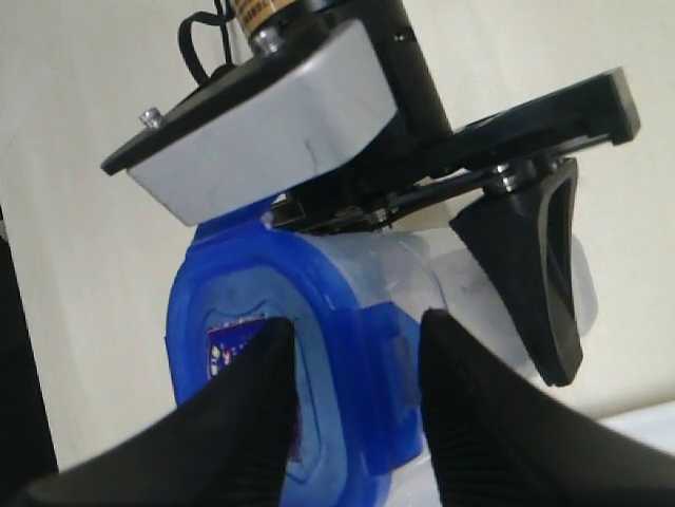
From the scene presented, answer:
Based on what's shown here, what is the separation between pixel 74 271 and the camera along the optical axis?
32.7 cm

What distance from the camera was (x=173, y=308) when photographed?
5.73 inches

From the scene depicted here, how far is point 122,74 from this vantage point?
315 millimetres

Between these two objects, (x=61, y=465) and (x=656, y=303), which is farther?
(x=61, y=465)

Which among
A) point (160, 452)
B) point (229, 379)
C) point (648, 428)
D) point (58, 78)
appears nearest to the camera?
point (160, 452)

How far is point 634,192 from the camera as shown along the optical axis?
25.3 centimetres

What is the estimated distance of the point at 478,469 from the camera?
0.072 metres

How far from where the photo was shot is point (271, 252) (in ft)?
0.397

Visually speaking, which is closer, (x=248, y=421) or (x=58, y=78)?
(x=248, y=421)

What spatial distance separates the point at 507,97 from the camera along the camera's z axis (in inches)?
10.52

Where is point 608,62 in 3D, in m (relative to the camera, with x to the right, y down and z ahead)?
(0.132, -0.083, 0.256)

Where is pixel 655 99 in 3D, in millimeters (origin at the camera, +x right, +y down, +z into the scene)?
(153, -64, 251)

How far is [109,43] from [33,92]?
0.061 metres

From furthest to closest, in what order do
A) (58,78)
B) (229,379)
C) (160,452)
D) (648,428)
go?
(58,78), (648,428), (229,379), (160,452)

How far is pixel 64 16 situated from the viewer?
12.72 inches

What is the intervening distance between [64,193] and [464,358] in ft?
1.005

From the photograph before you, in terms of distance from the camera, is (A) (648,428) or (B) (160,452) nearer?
(B) (160,452)

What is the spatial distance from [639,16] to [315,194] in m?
0.207

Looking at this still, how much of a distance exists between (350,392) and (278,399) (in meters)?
0.019

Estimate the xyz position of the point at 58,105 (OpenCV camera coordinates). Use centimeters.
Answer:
(-17.2, -8.0, 32.5)

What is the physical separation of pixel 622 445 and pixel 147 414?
0.306m

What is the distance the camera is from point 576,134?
0.117 metres

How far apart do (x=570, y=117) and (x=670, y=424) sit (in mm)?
206
